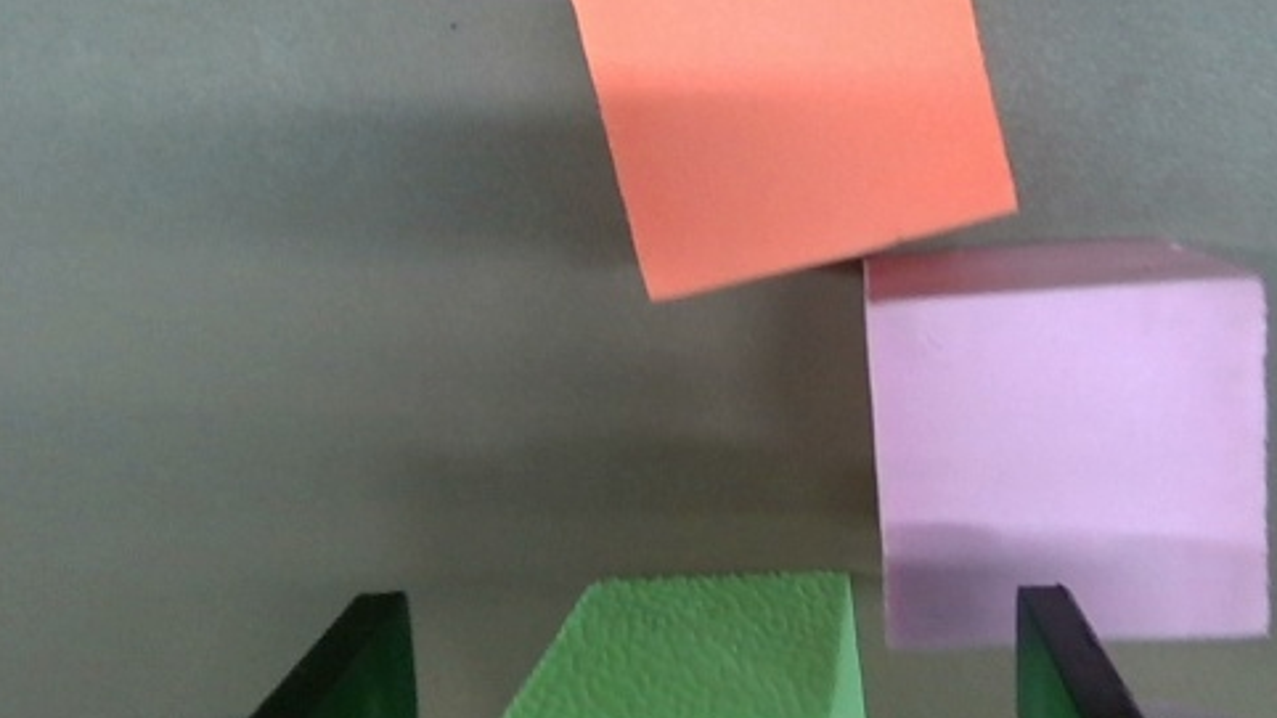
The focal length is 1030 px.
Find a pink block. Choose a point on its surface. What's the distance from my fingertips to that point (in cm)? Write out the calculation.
Where the fingertips would meet: pixel (718, 602), depth: about 16.4 cm
Pink block: pixel (1071, 390), depth: about 16.4 cm
Ahead = object depth - fingertip depth = 16.4 - 16.4 = 0.0 cm
Right of the fingertips: about 5.7 cm
Down from the fingertips: about -3.4 cm
Straight-line distance = sqrt(ahead^2 + right^2 + down^2) = sqrt(0.0^2 + 5.7^2 + (-3.4)^2) = 6.6 cm
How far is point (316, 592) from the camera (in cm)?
24.7
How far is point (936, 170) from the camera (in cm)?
16.1
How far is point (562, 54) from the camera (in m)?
0.225
